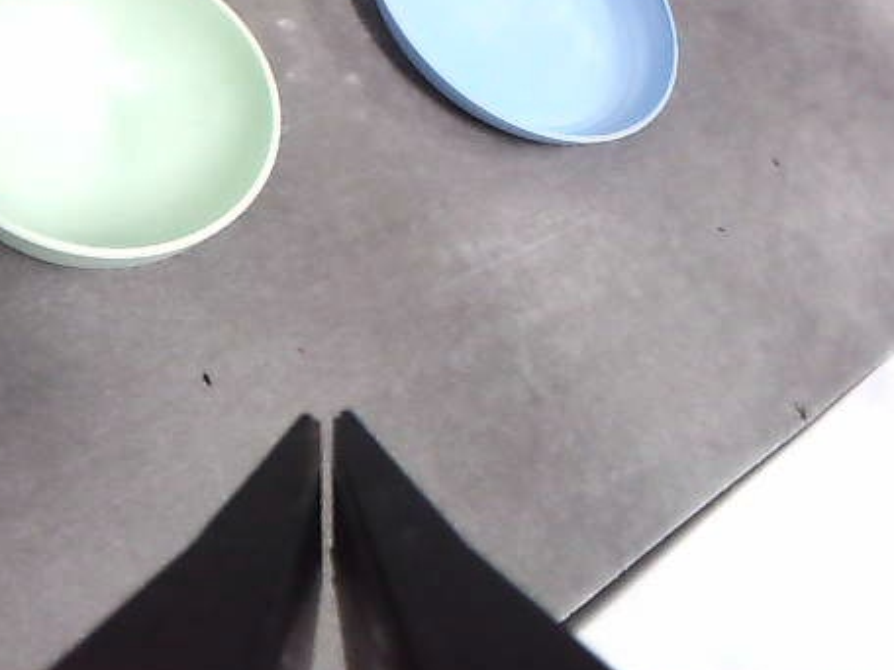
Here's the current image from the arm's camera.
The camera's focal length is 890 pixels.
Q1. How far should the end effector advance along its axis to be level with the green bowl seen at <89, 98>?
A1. ~27.4 centimeters

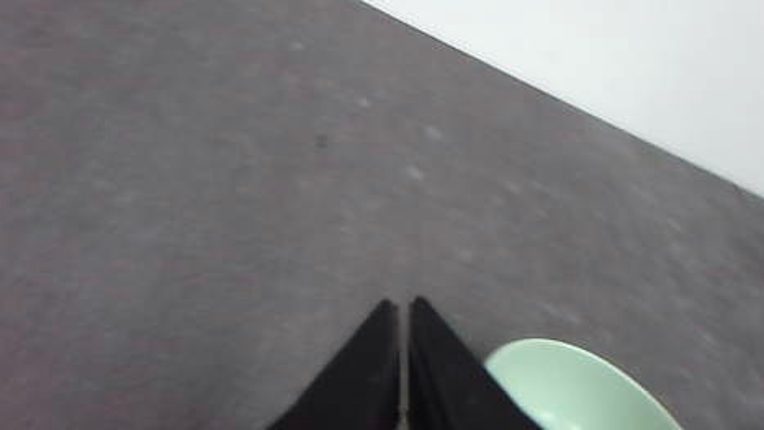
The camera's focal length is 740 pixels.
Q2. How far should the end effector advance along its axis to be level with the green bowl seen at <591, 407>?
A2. ~21.5 centimeters

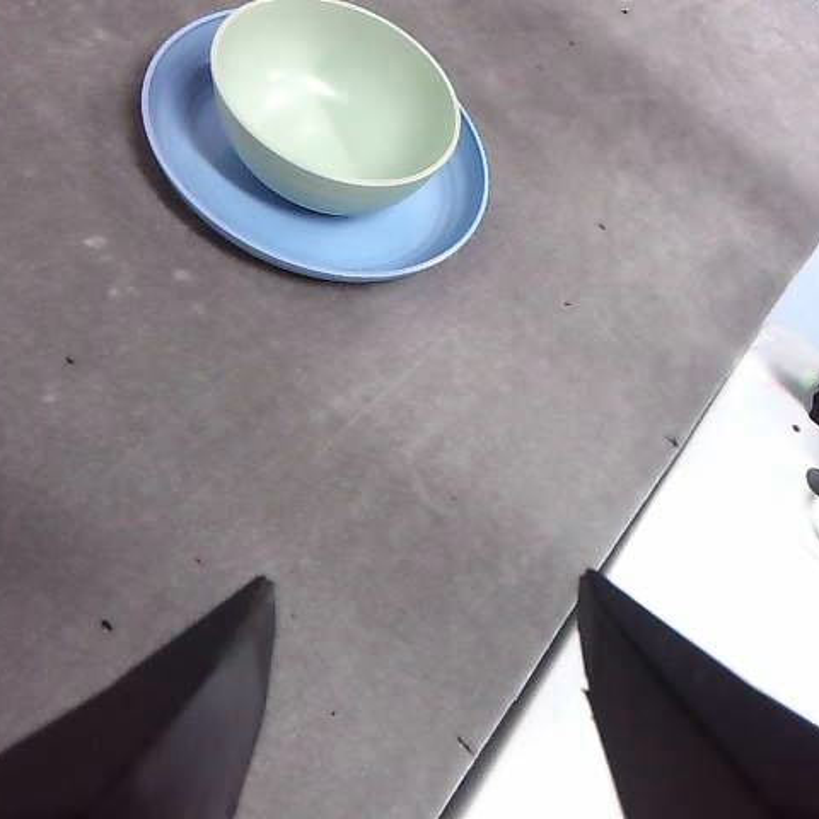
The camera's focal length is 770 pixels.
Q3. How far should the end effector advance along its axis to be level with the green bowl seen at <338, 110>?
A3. ~41.8 centimeters

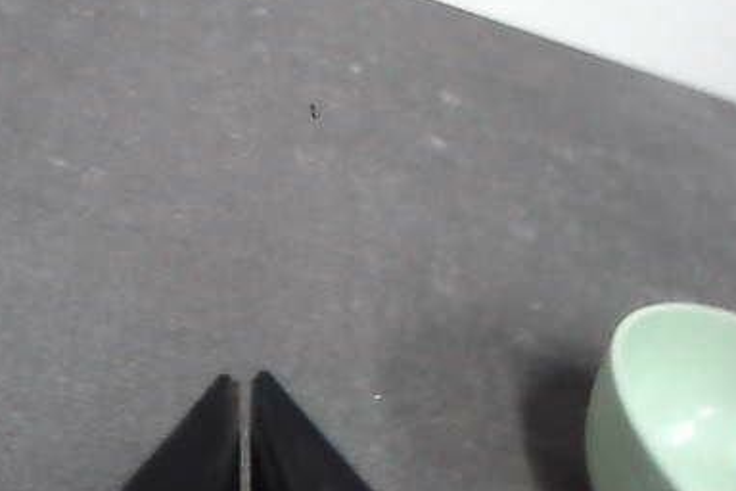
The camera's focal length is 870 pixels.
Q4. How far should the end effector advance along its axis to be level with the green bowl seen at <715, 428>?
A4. ~16.9 centimeters

